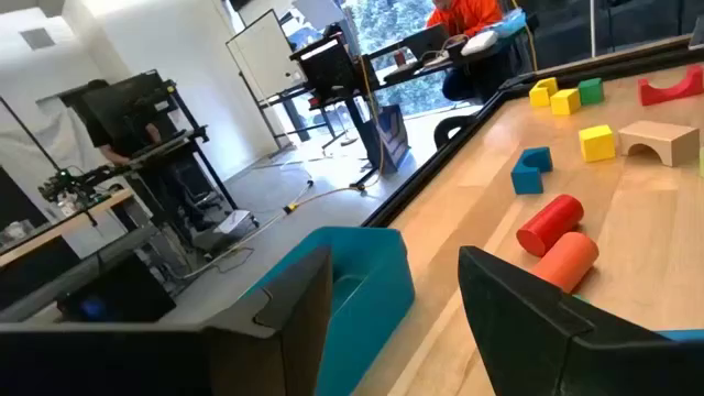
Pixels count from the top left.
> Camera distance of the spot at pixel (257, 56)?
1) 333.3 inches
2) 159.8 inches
2
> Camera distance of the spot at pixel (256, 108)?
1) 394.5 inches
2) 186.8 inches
2
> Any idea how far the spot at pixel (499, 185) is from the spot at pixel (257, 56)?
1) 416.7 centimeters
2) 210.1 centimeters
1
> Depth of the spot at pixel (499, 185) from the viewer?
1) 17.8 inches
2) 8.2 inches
1
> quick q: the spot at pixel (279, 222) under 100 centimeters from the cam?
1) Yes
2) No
2
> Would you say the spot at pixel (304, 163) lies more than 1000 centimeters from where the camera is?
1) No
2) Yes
1
